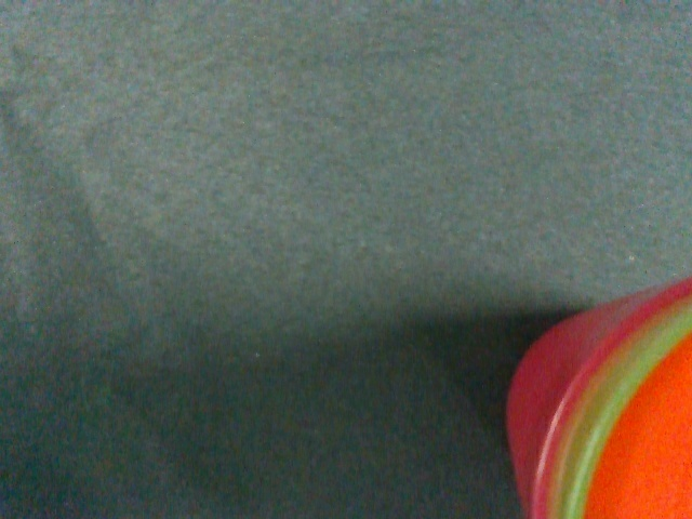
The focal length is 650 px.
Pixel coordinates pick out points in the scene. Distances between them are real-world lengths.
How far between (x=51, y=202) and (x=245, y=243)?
0.053 m

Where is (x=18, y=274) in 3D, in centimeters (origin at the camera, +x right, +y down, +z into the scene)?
(-8.8, 0.4, 17.9)

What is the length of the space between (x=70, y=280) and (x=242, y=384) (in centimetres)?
5.4

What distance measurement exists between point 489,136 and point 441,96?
17 mm

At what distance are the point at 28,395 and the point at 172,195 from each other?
0.066 metres

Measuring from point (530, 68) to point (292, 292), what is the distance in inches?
3.44

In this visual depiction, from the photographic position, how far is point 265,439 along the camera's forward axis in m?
0.177

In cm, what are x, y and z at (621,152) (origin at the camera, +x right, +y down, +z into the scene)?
(7.3, -2.9, 17.6)

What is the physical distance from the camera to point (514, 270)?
0.176 metres

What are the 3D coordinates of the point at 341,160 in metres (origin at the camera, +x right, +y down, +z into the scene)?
(-0.002, -0.027, 0.177)

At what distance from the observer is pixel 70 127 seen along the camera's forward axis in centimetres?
17.9

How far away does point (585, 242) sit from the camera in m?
0.176

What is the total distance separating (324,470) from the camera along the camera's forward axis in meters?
0.177

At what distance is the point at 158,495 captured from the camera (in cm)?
17.8

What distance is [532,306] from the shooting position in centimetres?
17.6

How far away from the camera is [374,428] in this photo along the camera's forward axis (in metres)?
0.177

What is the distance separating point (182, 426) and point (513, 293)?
0.314 ft

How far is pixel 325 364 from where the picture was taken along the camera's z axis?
0.177 meters
